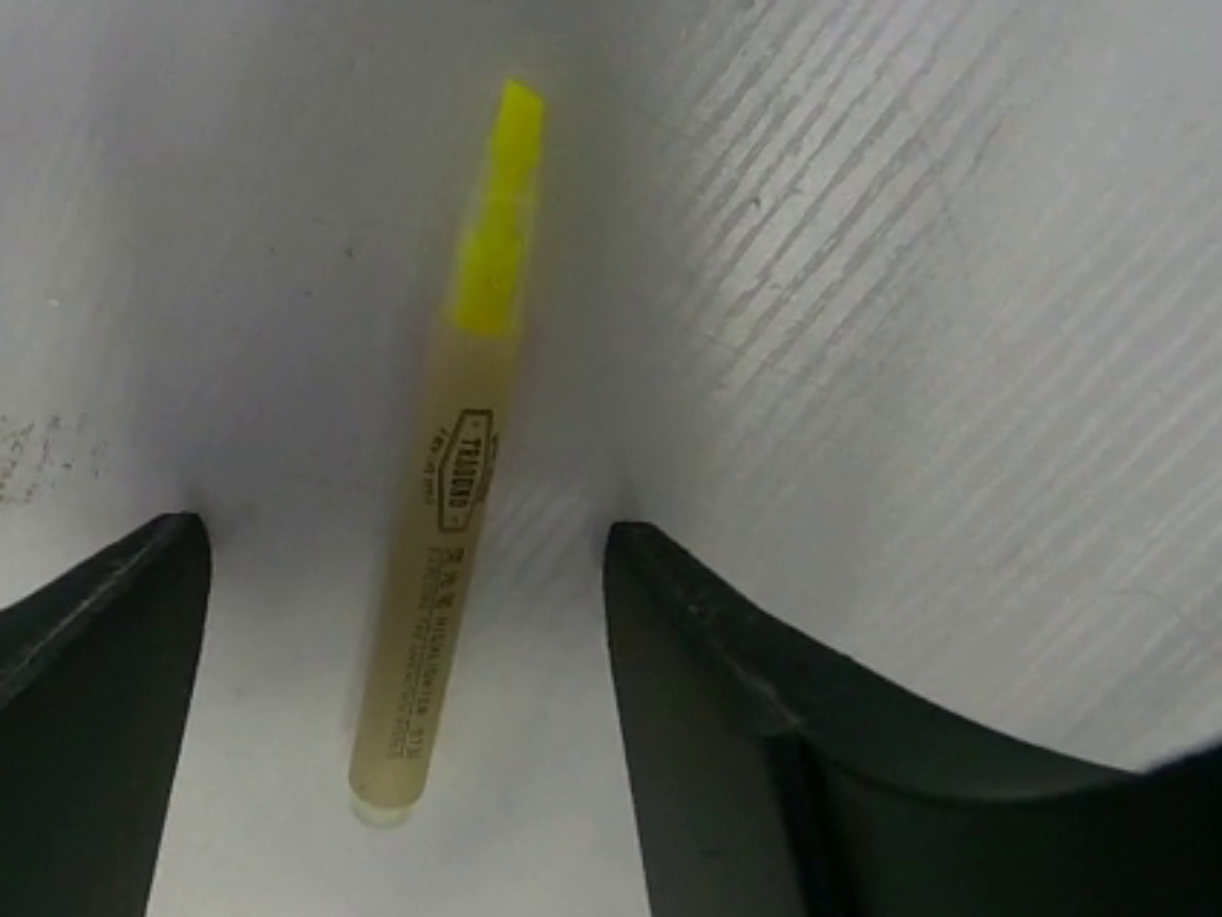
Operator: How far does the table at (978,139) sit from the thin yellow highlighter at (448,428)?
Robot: ~6.8 centimetres
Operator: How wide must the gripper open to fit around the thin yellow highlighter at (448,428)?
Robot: About 1.1 centimetres.
